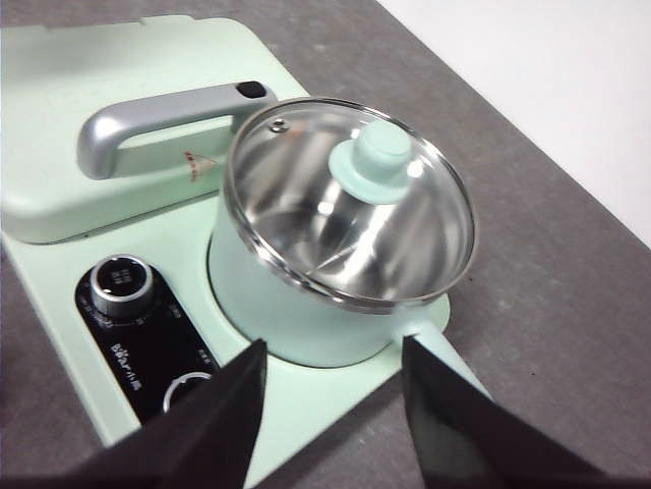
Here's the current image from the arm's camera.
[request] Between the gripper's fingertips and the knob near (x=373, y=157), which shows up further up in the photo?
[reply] the knob near (x=373, y=157)
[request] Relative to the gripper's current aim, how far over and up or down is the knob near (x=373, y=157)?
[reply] 0.8 in right / 1.1 in up
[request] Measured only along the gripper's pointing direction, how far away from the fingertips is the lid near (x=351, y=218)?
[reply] approximately 6.5 in
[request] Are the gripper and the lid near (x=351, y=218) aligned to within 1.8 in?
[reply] yes
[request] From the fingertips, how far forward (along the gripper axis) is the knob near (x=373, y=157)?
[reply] approximately 5.4 in
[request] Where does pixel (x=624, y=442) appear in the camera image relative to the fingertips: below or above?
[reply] below
